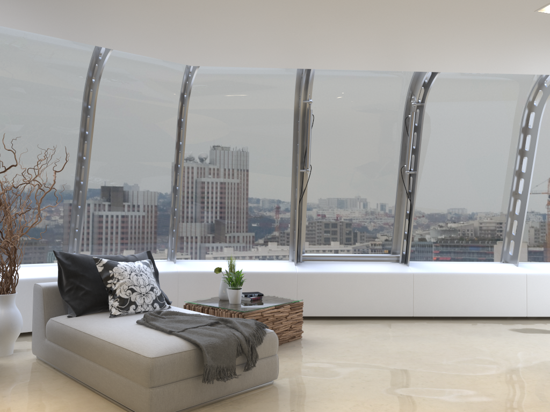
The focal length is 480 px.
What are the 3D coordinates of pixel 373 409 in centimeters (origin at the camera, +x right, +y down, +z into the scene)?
(67, 139, 326)

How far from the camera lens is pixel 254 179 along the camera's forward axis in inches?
254

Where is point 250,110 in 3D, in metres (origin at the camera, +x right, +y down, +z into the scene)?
(-0.33, -1.25, 6.20)

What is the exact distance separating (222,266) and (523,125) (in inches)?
175

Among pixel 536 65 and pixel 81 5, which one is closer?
pixel 81 5

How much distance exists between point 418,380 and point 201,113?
410 centimetres

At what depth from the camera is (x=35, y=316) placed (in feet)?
14.2

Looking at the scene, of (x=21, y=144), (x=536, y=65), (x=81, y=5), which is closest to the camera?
(x=81, y=5)

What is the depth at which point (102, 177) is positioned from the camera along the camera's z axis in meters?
5.85

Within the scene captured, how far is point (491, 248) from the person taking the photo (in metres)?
6.83

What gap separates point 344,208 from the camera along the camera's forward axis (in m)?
6.59

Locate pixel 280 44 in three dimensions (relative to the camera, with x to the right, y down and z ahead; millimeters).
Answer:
(47, -1479, 4349)

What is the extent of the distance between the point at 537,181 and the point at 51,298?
6236 millimetres

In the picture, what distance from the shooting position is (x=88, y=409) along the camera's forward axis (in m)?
3.20

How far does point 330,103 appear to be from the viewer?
20.4ft

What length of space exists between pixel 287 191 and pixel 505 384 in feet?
11.7

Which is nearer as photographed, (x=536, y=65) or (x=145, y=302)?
(x=145, y=302)

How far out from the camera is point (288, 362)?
14.2 feet

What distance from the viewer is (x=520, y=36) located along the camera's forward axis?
4105 millimetres

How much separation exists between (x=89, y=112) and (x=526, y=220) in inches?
235

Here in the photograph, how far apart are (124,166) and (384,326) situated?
12.5 feet

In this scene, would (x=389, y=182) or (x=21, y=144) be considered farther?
(x=389, y=182)

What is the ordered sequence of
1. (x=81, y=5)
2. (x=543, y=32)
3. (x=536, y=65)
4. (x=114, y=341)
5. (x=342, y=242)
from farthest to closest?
(x=342, y=242) > (x=536, y=65) > (x=543, y=32) > (x=81, y=5) > (x=114, y=341)
